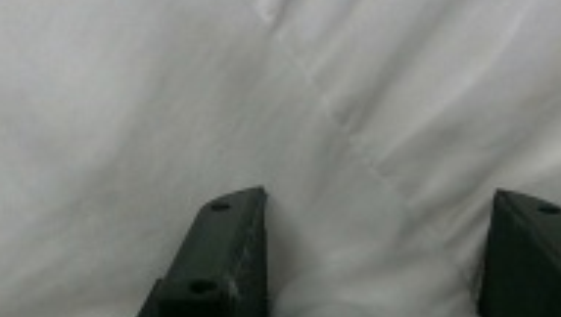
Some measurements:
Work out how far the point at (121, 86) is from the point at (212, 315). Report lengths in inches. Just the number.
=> 3.0
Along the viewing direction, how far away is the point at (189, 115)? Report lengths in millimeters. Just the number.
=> 133
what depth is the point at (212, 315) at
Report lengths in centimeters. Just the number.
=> 7.4
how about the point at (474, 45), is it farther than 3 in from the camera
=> Yes.
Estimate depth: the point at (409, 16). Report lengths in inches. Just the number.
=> 5.4
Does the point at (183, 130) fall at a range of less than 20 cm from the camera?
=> Yes.
